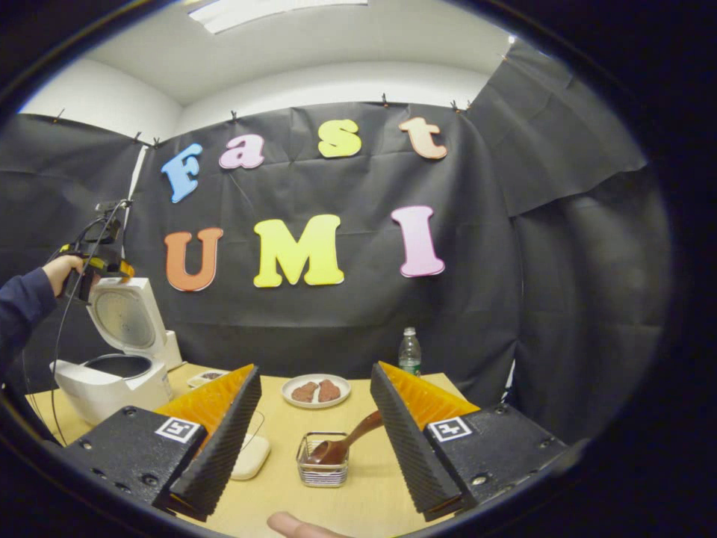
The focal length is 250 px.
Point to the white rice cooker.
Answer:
(112, 381)

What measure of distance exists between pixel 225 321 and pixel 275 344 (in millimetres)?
238

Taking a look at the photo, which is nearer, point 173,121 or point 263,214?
point 263,214

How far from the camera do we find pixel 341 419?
48.0 centimetres

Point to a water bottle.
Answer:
[408,351]

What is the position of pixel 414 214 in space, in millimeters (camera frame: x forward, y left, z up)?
(907, -227, 241)

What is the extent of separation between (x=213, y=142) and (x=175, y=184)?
332mm

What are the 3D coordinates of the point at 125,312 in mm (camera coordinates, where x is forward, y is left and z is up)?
(395, 603, -132)

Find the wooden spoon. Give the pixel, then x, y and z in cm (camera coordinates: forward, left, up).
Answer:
(340, 448), at (27.2, 0.9, -31.4)

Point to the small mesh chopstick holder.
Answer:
(323, 471)

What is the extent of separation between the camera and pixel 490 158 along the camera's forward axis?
0.943m

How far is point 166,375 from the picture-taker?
1.321ft

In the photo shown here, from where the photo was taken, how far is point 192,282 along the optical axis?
848 millimetres

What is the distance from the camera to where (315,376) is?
701 millimetres

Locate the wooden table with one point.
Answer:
[282, 501]

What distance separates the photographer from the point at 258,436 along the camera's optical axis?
373 mm

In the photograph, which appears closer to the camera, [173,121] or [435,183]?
[435,183]

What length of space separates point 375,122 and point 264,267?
0.976 m

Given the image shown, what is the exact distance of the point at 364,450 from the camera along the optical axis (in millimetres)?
347

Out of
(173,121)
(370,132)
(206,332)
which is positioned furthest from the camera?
(173,121)

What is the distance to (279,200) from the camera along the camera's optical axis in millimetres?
933

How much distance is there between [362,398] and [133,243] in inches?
52.17
